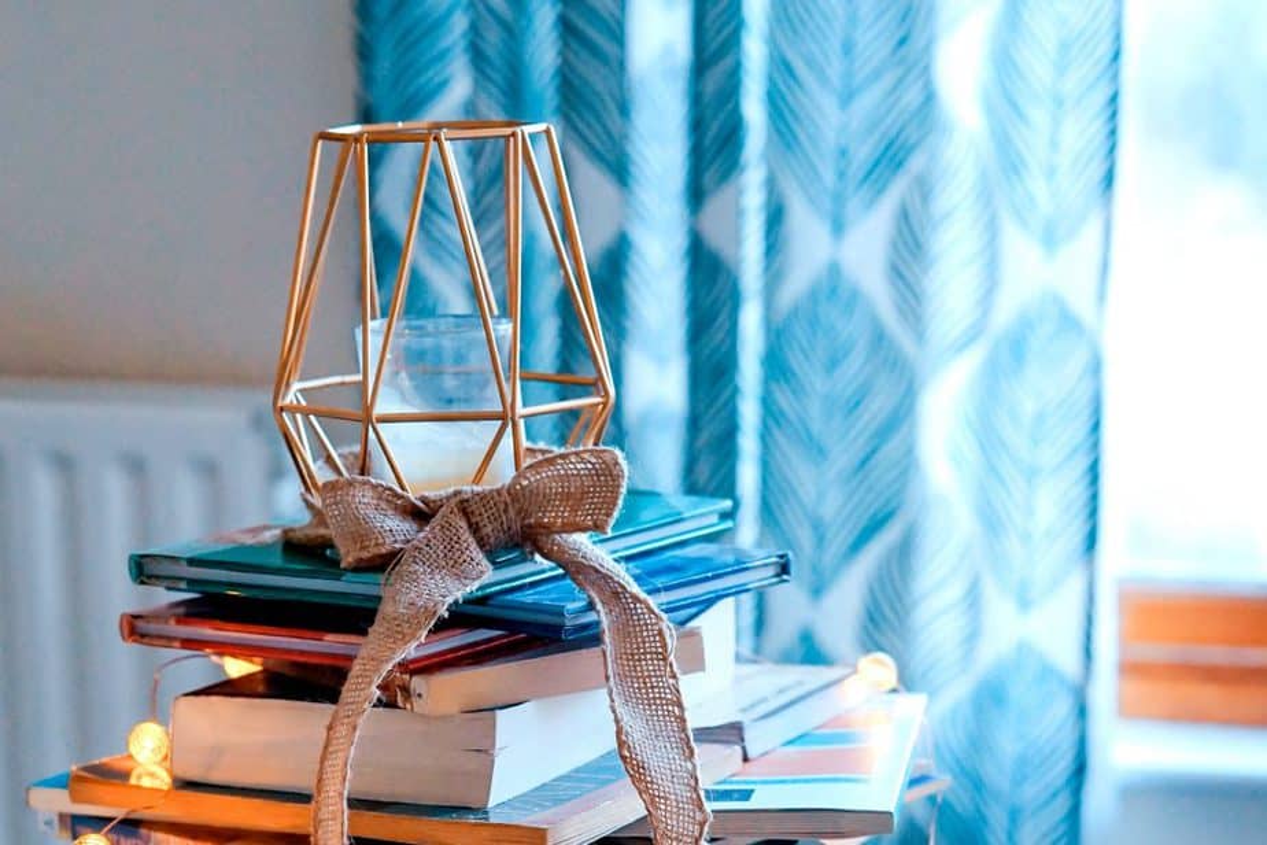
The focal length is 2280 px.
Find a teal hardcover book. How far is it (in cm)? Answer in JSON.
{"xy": [366, 585], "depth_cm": 103.5}
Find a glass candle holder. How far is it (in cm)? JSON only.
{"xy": [439, 387], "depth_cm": 110.4}
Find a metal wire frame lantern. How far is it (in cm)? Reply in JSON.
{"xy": [369, 379], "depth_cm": 107.6}
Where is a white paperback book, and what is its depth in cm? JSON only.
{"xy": [406, 741], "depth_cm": 103.1}
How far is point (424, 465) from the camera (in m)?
1.087
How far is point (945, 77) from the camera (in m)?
1.444
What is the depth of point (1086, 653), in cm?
145.7
